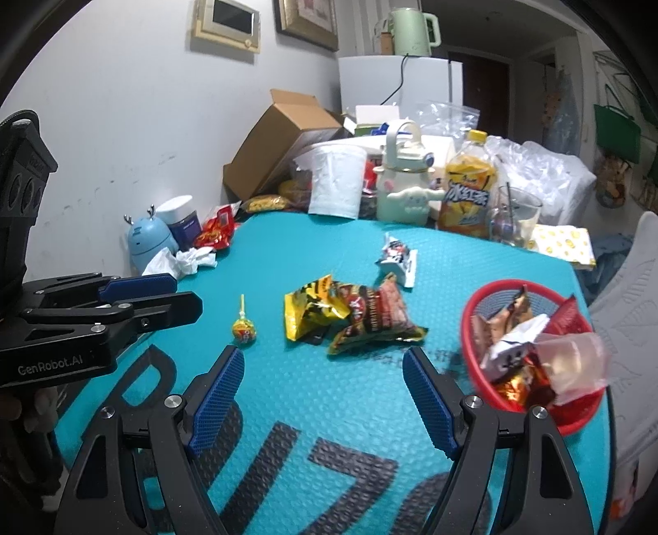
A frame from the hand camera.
In the actual world, the spot at (x=411, y=252) is how far from the spot at (x=265, y=103)? (Unit: cm) Leave out the unit.

60.8

What's the depth to the spot at (x=415, y=340)? (Unit: cm) Leave out the unit.

24.4

Which sits closer to the camera, the spot at (x=531, y=294) or the spot at (x=265, y=103), in this frame?

spot at (x=531, y=294)

In this picture, how far from the camera is the spot at (x=126, y=208)? (Unit: cm) Leave out the unit.

33.0

How far is it from the spot at (x=524, y=301) over to the spot at (x=479, y=360)? (Unit: cm) Leave out the unit.

8.5

